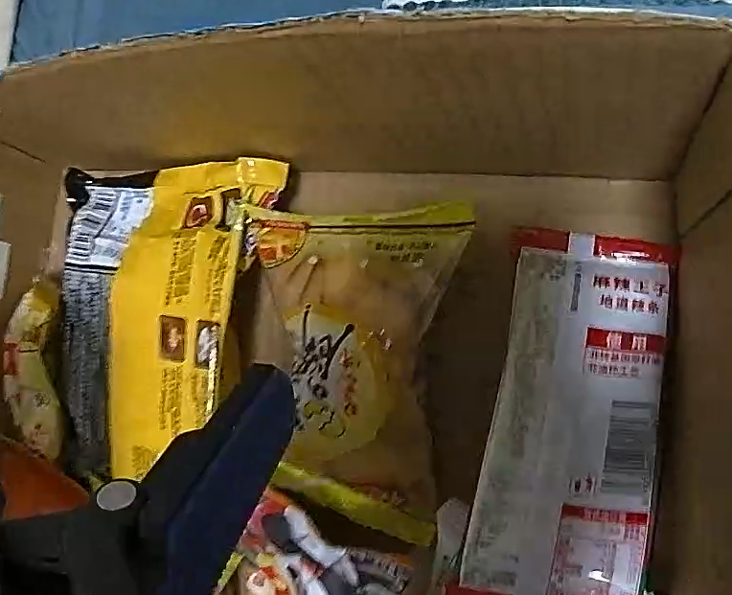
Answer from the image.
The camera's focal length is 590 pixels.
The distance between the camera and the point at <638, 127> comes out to 16 centimeters.
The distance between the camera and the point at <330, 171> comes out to 23 centimeters.
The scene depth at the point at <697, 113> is 14 centimeters.
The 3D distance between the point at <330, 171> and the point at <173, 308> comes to 8 centimeters.
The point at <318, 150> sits 21 centimeters from the camera.
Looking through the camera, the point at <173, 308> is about 23 centimeters away.
